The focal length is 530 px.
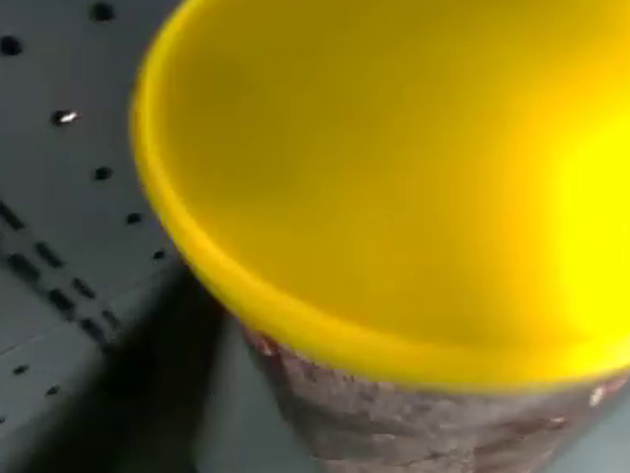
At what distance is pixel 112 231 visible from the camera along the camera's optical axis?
0.736 ft

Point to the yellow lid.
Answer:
(476, 148)

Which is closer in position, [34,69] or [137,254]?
[34,69]

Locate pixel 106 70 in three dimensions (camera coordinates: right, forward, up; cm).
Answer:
(-6.4, 17.9, 5.1)

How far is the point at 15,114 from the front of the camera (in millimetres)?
179

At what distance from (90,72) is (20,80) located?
0.061ft

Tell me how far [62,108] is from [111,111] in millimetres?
14

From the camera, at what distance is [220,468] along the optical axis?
24.4 cm

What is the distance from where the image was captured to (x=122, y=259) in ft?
0.772

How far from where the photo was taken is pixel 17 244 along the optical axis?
0.210 meters

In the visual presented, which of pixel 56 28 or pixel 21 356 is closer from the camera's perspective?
pixel 56 28

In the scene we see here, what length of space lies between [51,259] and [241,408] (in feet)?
0.343

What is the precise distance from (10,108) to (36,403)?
6.16 inches

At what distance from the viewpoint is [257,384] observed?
26.4 centimetres

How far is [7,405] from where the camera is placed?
0.866 ft

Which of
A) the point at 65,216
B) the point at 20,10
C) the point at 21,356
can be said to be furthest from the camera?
the point at 21,356

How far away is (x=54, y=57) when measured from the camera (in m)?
0.171

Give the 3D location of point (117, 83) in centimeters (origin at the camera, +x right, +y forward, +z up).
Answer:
(-6.2, 18.2, 4.8)
